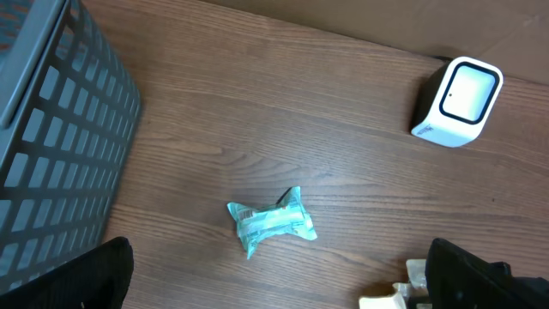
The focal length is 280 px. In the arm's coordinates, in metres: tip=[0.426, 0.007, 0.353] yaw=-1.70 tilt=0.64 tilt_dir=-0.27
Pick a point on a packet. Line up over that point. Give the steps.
Packet: pixel (270, 221)
Going straight down, the gripper lands at: (252, 216)
Error right in the image ≈ 0.027 m
Error up in the image ≈ -0.007 m
Image right, in the arm's axes = (cos(yaw), sin(yaw)) = (cos(-1.70), sin(-1.70)) = (-0.129, -0.992)
Image up, in the arm's axes = (-sin(yaw), cos(yaw)) = (0.992, -0.129)
Move = error right * image right + error up * image up = 0.027 * (-0.129, -0.992) + (-0.007) * (0.992, -0.129) = (-0.010, -0.026) m
New position = tip + move = (0.426, 0.007) + (-0.010, -0.026) = (0.416, -0.019) m
Distance to move = sqrt((-0.010)^2 + (-0.026)^2) = 0.028 m
Lined up before the move (within 0.02 m)? 0.028 >= 0.02, so no
